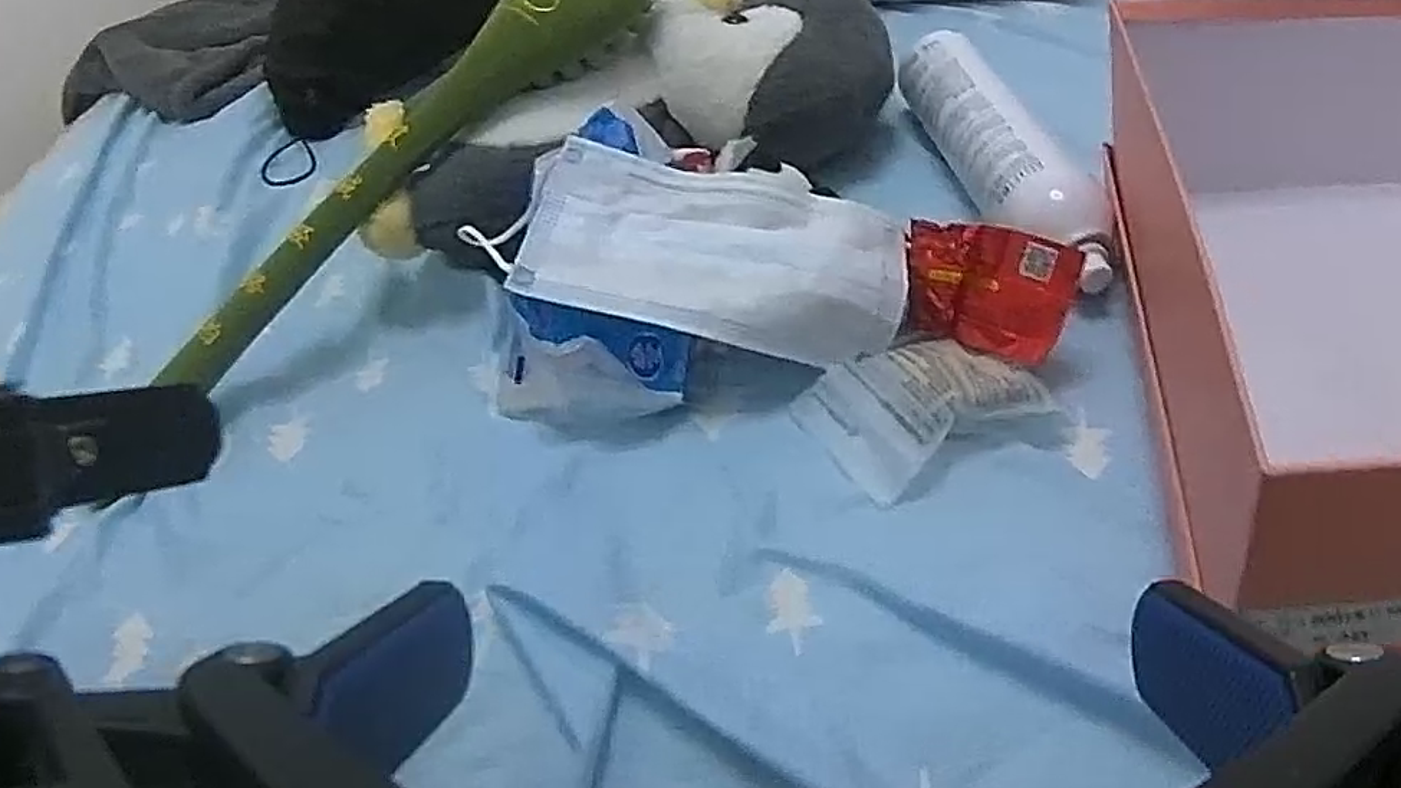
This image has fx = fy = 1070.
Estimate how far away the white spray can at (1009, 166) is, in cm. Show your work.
Physical span ~ 5.2 cm
Endpoints: (973, 200), (1046, 133)
Span in pixels = sqrt((1046 - 973)**2 + (200 - 133)**2) = 99 px
Distance = focal length * physical span / span in pixels = 1070 * 5.2 / 99 = 56.2 cm
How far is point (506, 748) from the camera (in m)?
0.352
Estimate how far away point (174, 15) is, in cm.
103.0
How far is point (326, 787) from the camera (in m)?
0.065
